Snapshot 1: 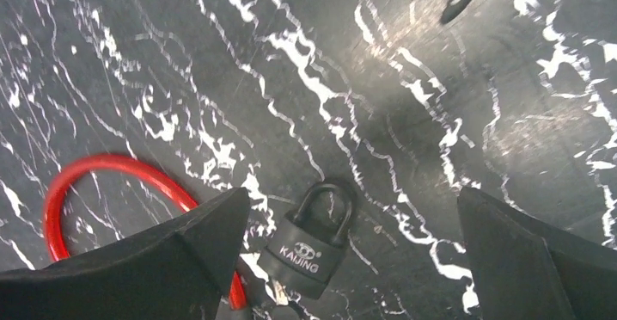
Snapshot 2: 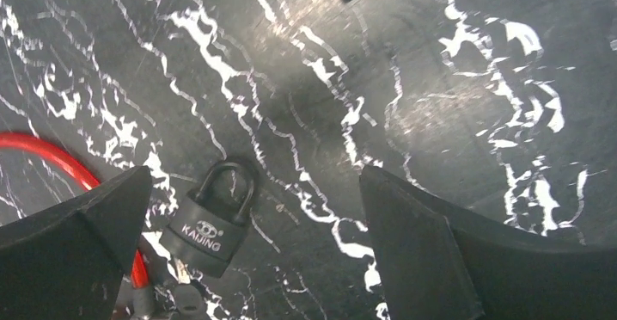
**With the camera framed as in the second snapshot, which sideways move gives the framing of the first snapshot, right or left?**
Left

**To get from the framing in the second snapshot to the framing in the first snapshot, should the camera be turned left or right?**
Left

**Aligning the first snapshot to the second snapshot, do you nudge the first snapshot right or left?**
Left

